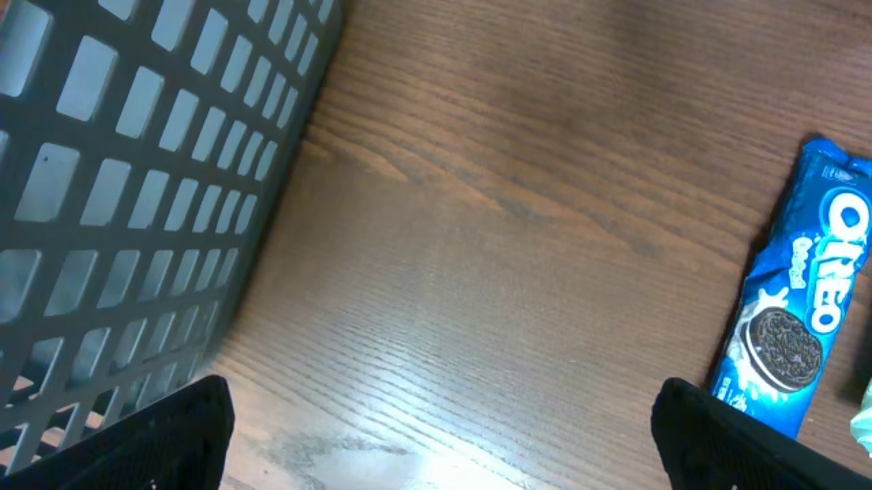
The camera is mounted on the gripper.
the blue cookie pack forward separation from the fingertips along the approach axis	15.7 cm.
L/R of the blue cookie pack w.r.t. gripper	Right.
